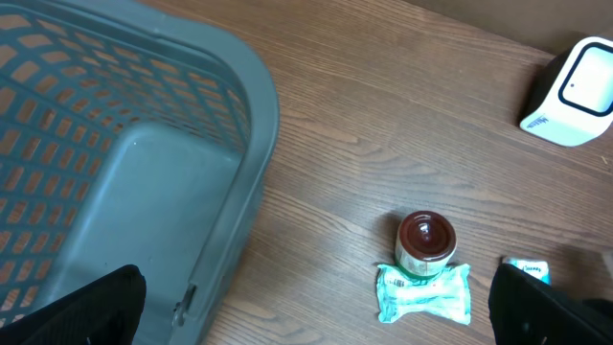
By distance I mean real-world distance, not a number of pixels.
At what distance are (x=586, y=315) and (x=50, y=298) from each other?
1.826 feet

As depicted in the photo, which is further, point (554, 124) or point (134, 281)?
point (554, 124)

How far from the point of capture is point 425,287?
0.41 m

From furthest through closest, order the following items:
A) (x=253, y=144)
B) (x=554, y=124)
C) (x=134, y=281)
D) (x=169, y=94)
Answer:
(x=554, y=124) > (x=169, y=94) > (x=253, y=144) > (x=134, y=281)

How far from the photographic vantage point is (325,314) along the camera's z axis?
1.426 ft

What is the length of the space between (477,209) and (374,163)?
16.4 centimetres

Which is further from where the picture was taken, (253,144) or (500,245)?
(500,245)

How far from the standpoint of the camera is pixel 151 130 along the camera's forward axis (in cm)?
45.7

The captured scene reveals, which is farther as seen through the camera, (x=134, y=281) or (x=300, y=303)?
(x=300, y=303)

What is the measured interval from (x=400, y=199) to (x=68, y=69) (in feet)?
1.44

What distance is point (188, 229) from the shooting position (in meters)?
0.44

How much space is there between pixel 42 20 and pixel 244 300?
0.38 metres

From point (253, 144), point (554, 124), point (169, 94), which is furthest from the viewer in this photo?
point (554, 124)

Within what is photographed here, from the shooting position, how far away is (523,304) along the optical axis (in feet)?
0.27

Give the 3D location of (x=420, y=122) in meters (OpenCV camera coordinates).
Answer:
(0.175, -0.080, 0.482)

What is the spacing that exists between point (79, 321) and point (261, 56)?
0.49 metres

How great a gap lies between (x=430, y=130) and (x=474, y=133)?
0.223 ft

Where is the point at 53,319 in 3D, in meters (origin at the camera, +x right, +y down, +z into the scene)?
(-0.053, 0.031, 0.065)

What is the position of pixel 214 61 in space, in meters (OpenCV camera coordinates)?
(-0.062, -0.075, 0.208)

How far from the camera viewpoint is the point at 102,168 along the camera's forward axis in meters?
0.44

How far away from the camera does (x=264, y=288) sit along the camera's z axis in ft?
1.45

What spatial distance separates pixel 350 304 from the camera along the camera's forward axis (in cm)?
43.7

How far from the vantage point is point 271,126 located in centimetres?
19.3
